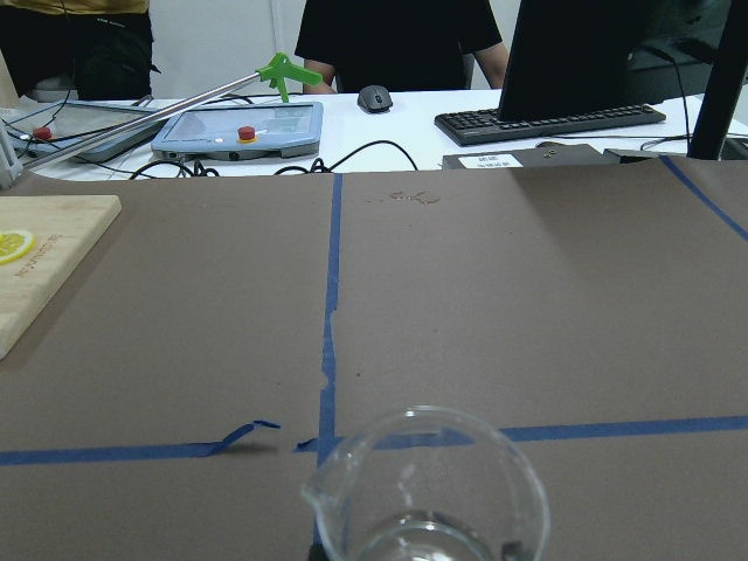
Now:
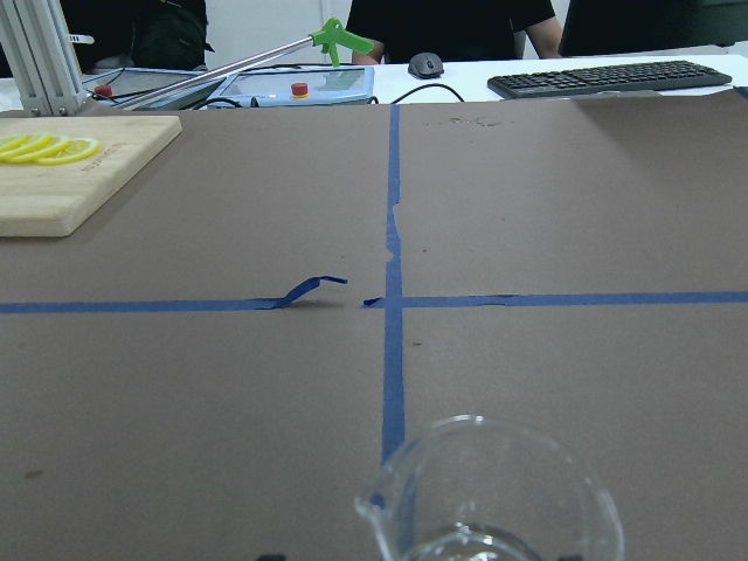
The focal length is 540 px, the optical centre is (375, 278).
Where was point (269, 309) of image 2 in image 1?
[204, 456]
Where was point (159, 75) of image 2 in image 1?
[102, 110]
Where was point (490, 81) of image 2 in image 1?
[436, 118]
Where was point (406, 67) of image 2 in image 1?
[355, 98]
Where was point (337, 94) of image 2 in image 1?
[284, 138]
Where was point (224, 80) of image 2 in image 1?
[169, 119]
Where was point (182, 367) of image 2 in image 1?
[117, 536]
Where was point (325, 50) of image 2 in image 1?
[273, 85]
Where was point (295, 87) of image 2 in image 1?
[241, 131]
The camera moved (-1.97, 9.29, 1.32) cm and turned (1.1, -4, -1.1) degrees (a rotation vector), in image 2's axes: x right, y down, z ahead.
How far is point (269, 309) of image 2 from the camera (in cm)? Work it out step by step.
Same point in image 1: (204, 456)
Lens distortion: small
With the camera's turn undone = (204, 456) rotated by (-1.1, 4, 1.1) degrees = (240, 461)
Disparity in y = 461 − 309 = 152 px
Pixels from centre = 461 − 278 = 183 px
Depth = (focal length × move down − pixels from centre × move ahead) / disparity = (540 × 9.29 − 183 × 1.32) / 152 = (5016.6 − 241.56) / 152 = 4775.04 / 152 = 31.4 cm
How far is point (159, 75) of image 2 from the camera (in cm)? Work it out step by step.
Same point in image 1: (102, 110)
Lens distortion: small
With the camera's turn undone = (102, 110) rotated by (-1.1, 4, 1.1) degrees = (152, 122)
Disparity in y = 122 − 75 = 47 px
Pixels from centre = 122 − 278 = -156 px
Depth = (focal length × move down − pixels from centre × move ahead) / disparity = (540 × 9.29 − (-156) × 1.32) / 47 = (5016.6 − (-205.92)) / 47 = 5222.52 / 47 = 111.1 cm
